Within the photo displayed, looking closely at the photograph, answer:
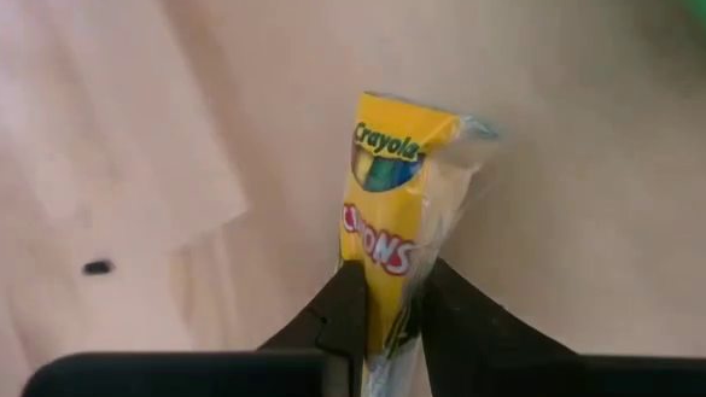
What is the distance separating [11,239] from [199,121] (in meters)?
0.115

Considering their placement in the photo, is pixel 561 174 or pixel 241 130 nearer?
pixel 561 174

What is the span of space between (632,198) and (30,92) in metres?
0.218

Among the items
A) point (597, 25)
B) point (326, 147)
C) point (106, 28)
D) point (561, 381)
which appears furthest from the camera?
point (106, 28)

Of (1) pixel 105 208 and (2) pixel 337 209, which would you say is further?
(1) pixel 105 208

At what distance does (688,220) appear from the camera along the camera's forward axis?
0.092 metres

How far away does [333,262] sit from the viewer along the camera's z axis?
0.406 feet

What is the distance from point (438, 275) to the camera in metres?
0.091

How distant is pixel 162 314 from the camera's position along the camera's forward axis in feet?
0.490

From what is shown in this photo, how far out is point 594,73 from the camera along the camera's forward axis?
9.7cm

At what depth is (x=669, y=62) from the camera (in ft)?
0.301

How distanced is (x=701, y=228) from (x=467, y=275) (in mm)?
57

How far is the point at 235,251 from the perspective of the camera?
136 mm

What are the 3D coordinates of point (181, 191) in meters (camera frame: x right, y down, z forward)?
(-0.061, -0.003, 0.142)

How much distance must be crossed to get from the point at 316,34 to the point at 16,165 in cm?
14.7

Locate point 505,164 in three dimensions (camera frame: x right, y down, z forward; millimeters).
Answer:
(41, -9, 105)

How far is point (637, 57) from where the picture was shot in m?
0.094
